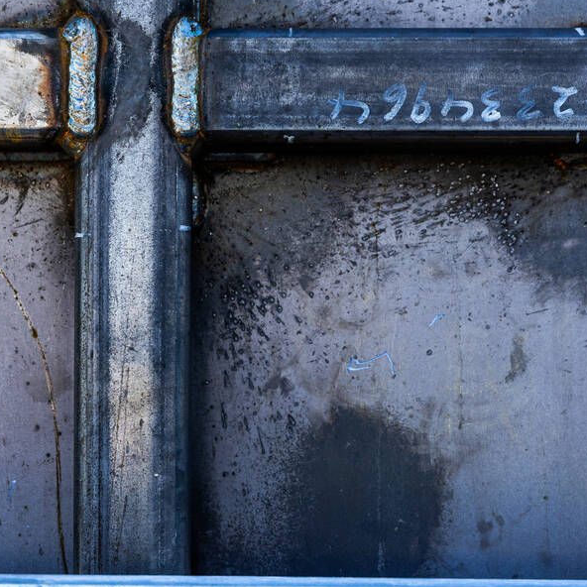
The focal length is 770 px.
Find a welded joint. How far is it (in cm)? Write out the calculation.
Pixel: (81, 76)
Edge pixels: (80, 13), (81, 142)
Apparent size = sqrt((81 - 80)^2 + (142 - 13)^2) = 129 px
Real size ≈ 6.0 cm
Distance = focal length * real size / apparent size = 770 * 6.0 / 129 = 35.8 cm
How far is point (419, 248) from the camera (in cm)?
38.6
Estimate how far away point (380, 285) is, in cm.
38.6
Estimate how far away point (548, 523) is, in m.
0.383
